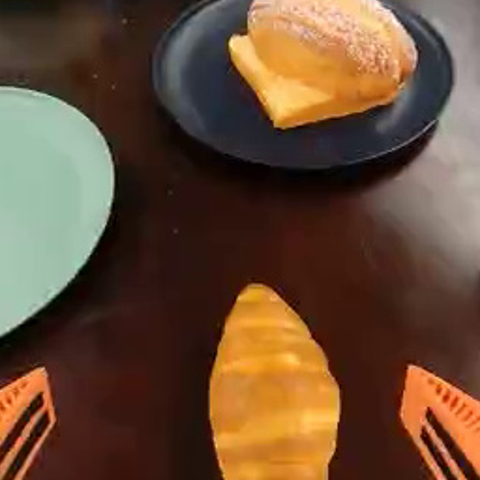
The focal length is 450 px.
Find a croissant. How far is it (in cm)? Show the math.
Location: (276, 420)
Endpoints: (210, 424), (338, 424)
Apparent span = 338 − 210 = 128 px
True span ≈ 6.2 cm
Depth = focal length × true span ÷ apparent span = 450 × 6.2 ÷ 128 = 21.8 cm
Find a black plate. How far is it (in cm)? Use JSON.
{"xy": [188, 81], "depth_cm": 38.3}
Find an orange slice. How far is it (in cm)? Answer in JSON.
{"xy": [289, 102], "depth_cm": 34.7}
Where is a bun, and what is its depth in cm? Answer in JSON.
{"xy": [334, 32], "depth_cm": 30.4}
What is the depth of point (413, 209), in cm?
31.7
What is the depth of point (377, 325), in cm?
27.5
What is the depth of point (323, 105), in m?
0.349
